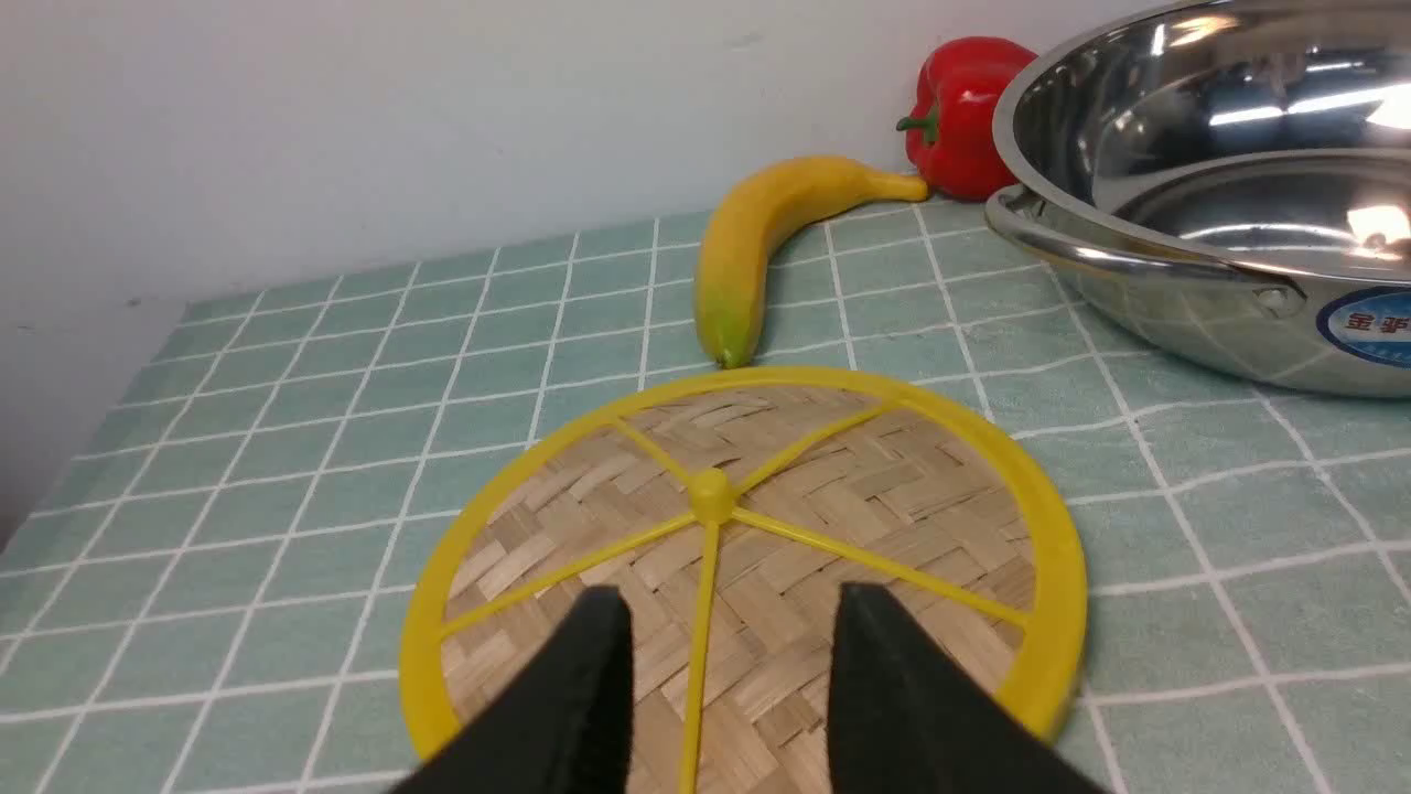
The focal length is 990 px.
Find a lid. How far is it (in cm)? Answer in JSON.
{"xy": [882, 497], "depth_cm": 31.6}
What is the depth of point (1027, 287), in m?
0.444
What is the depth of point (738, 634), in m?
0.280
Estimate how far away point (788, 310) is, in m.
0.465
